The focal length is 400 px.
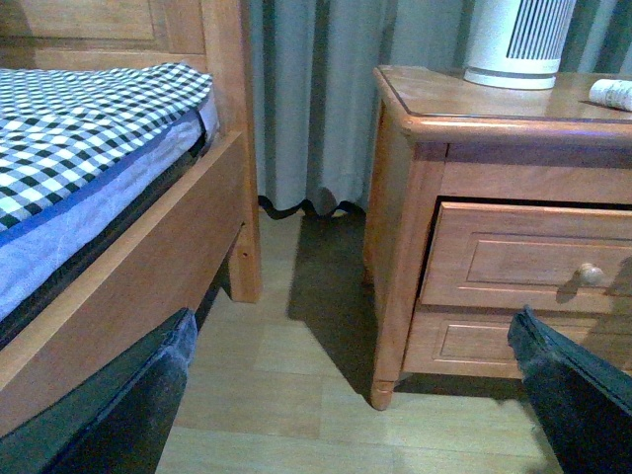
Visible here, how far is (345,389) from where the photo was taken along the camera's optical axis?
669 millimetres

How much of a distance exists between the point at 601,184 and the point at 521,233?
0.093 m

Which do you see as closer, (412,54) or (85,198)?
(85,198)

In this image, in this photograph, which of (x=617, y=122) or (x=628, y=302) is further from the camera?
(x=628, y=302)

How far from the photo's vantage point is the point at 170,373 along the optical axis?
86 millimetres

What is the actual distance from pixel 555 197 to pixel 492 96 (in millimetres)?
155

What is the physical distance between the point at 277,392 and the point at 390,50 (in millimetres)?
766

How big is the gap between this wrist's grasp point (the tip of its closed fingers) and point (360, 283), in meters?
0.827

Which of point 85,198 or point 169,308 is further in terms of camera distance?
point 169,308

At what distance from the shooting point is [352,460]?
0.565m

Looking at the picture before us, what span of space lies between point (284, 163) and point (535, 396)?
1.003 m

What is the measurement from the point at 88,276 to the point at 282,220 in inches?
34.96

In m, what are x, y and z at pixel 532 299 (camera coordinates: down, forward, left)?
(0.071, 0.488, -0.271)

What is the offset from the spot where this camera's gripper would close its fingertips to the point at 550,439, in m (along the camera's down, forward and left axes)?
(0.023, -0.014, -0.044)

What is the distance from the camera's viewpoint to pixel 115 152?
331 millimetres

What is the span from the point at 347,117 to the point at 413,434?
73.9cm

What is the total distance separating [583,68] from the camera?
837 mm

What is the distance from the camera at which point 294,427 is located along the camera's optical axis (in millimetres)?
610

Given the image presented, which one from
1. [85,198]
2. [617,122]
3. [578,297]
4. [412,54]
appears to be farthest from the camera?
[412,54]

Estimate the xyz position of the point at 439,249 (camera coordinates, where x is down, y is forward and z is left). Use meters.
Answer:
(0.008, 0.459, -0.145)

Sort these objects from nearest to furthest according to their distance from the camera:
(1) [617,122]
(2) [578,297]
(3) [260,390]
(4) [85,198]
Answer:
(4) [85,198] < (1) [617,122] < (2) [578,297] < (3) [260,390]

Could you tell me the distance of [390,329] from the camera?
53.9 cm

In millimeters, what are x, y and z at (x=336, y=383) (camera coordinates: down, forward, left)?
(244, 682, -36)

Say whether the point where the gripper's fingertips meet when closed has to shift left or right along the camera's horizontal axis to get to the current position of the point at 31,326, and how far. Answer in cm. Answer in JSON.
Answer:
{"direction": "left", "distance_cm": 18.4}

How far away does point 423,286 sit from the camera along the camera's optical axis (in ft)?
1.618

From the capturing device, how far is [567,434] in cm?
8.0

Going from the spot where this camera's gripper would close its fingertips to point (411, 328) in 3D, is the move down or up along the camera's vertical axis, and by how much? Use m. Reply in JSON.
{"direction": "down", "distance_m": 0.096}
